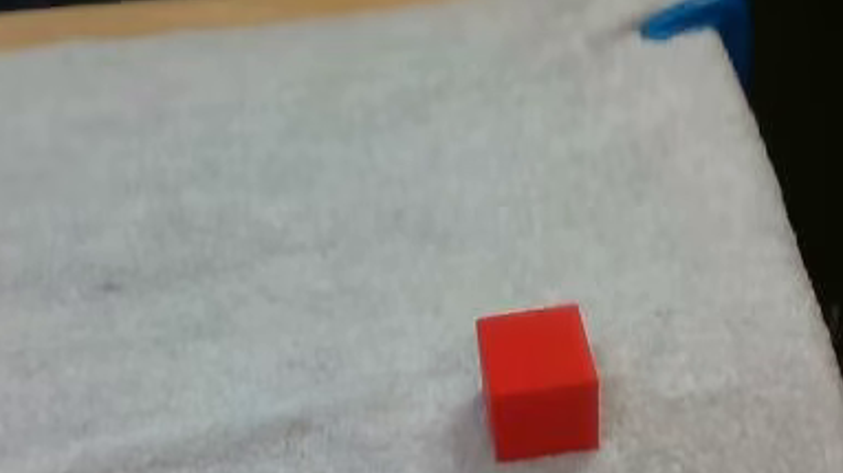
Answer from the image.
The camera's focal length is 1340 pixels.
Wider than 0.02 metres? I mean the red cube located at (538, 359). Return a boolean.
true
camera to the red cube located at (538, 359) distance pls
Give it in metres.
0.485
